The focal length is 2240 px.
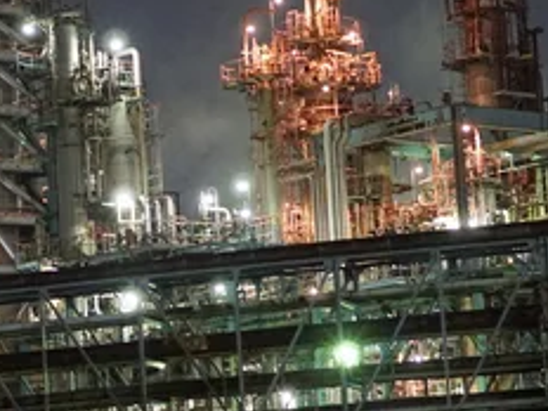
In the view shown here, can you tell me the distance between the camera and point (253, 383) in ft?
178

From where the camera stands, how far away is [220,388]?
54585 millimetres

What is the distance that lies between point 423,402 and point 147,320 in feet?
23.0

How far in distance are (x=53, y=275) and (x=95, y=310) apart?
19.0m

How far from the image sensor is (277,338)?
54.2 metres

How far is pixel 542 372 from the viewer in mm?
54287

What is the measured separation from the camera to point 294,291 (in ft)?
244

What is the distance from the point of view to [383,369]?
5397 cm

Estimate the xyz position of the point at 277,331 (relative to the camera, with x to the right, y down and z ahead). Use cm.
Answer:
(9, 306, 5416)

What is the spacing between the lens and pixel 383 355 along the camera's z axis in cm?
5504

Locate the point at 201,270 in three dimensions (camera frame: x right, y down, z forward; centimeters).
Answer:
(-175, 158, 5442)

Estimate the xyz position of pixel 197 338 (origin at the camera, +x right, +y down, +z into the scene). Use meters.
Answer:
(-1.90, 3.30, 55.20)

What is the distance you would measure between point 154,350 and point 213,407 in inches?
99.7

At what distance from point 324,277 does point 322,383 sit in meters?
14.6

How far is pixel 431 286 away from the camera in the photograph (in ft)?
175

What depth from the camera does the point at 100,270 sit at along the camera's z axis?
54572 mm

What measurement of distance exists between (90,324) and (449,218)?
27.6 meters

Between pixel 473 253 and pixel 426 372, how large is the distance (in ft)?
10.6
